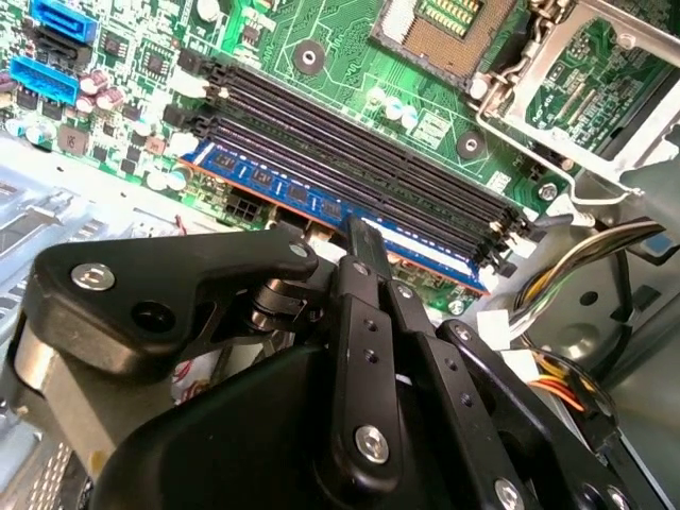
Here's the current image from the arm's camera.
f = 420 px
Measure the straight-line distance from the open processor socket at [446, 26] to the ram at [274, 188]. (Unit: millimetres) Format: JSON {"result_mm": 88}
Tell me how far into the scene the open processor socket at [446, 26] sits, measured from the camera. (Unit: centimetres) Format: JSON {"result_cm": 15.3}
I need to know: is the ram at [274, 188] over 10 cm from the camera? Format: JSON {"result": true}
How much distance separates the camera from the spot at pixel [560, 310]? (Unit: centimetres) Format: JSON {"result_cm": 23.5}
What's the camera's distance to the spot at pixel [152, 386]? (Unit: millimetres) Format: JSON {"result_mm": 68}
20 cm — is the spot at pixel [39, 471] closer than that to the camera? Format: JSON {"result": true}
